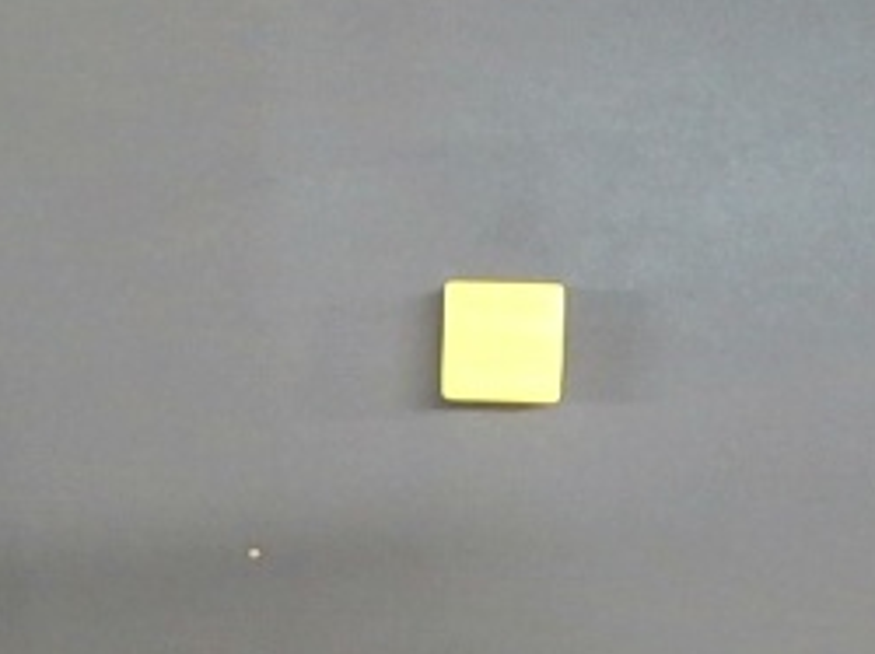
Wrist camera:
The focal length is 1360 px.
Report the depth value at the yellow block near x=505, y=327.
56.0 cm.

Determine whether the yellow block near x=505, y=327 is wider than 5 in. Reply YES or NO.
NO.

